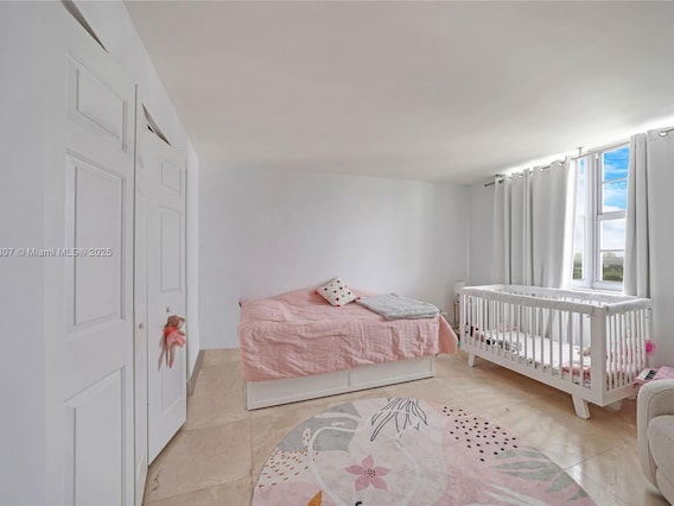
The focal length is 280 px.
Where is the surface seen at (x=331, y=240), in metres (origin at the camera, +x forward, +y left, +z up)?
(4.04, 0.07, 0.18)

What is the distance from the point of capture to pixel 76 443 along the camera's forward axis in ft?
3.02

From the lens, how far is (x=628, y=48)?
1.48 metres

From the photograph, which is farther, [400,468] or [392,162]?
[392,162]

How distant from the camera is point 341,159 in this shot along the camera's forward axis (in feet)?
11.2

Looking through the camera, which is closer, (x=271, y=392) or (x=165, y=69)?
(x=165, y=69)

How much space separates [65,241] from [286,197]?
3.06 m

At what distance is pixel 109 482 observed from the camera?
3.52 ft

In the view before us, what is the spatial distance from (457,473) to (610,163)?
3.42 meters

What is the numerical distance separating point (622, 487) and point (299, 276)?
10.7 ft

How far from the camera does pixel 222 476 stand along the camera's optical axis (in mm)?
1624

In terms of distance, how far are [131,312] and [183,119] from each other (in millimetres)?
1856

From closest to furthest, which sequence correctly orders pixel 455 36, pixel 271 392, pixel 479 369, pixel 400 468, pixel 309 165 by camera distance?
pixel 455 36 < pixel 400 468 < pixel 271 392 < pixel 479 369 < pixel 309 165

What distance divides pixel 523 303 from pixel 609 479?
4.47ft

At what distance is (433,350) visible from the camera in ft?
9.35

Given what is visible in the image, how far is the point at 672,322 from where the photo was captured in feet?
7.58

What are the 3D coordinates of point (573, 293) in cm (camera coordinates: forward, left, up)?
(296, -249, -43)

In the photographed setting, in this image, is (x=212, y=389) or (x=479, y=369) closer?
(x=212, y=389)

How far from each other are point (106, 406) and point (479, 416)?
2400mm

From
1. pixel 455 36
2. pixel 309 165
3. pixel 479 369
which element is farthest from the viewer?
pixel 309 165

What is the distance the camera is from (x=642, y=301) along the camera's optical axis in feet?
7.54

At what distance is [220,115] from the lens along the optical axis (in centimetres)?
231

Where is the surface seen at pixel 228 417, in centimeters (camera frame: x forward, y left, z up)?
(220, 84, -127)
